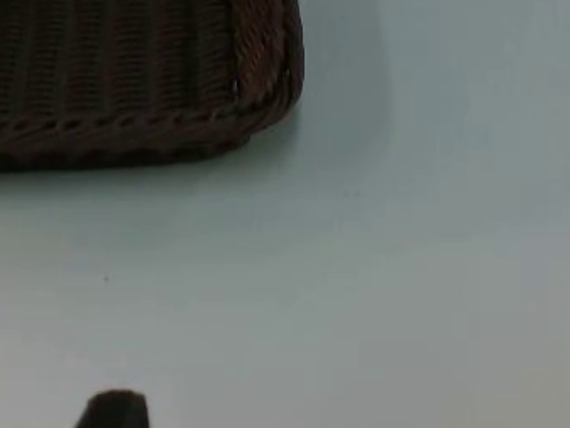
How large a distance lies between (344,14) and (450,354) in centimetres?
21.9

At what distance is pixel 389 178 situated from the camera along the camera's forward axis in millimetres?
499

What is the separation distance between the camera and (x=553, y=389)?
42.8 cm

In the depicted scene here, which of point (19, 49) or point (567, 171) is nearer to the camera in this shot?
point (567, 171)

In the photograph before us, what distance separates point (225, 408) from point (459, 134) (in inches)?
7.30

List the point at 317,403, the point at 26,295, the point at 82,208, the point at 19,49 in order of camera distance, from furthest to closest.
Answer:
the point at 19,49
the point at 82,208
the point at 26,295
the point at 317,403

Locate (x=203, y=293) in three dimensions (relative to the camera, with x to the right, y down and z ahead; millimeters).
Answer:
(-36, 36, 460)

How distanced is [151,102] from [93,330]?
13.0cm

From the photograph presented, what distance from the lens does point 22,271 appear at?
0.47m

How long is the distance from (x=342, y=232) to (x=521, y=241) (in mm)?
79

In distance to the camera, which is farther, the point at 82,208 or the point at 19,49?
the point at 19,49

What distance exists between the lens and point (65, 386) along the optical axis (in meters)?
0.43

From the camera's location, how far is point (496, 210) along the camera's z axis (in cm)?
48.5

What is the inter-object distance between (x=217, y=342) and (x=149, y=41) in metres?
0.19

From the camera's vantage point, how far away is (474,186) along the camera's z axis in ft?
1.62

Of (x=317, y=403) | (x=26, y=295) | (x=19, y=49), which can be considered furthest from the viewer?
(x=19, y=49)

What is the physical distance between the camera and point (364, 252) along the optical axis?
472 millimetres

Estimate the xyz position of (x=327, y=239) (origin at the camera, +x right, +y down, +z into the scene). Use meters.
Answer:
(0.019, 0.012, 0.477)

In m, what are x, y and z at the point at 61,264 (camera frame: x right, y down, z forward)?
(-0.103, 0.024, 0.471)

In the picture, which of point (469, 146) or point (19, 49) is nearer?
point (469, 146)

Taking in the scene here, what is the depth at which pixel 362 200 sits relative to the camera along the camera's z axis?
0.49 metres

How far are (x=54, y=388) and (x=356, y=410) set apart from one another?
0.412 feet

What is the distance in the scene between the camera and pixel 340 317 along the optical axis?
45.1 centimetres
